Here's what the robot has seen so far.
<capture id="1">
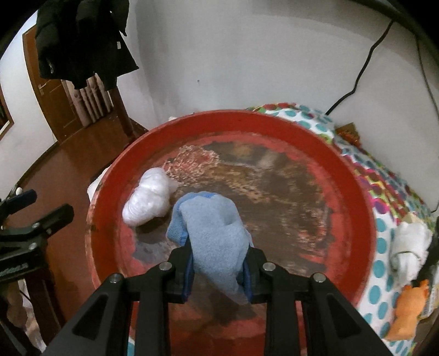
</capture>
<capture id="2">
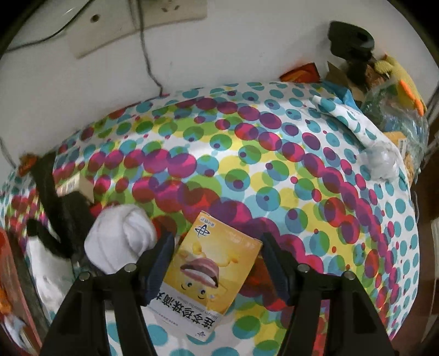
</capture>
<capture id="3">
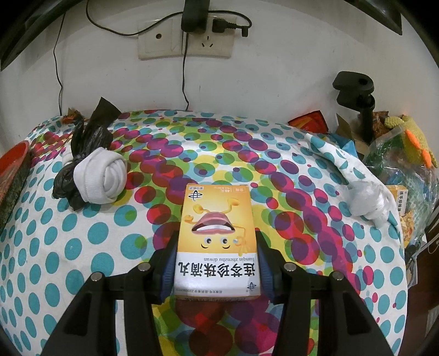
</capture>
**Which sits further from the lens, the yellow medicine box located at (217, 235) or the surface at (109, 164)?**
the surface at (109, 164)

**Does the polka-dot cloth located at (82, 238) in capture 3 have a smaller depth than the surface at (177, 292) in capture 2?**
nope

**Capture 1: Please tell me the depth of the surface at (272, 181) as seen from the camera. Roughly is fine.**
21 centimetres

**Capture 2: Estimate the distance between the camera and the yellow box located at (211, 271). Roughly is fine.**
10 centimetres

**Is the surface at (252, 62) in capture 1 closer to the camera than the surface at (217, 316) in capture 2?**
nope

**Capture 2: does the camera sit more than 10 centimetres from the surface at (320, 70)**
yep

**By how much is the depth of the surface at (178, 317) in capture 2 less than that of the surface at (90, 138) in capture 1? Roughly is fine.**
144 centimetres

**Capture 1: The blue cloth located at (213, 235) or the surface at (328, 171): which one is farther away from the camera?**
the surface at (328, 171)

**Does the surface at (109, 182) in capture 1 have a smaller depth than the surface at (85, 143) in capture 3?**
nope

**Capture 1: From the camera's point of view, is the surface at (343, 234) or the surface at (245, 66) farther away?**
the surface at (245, 66)

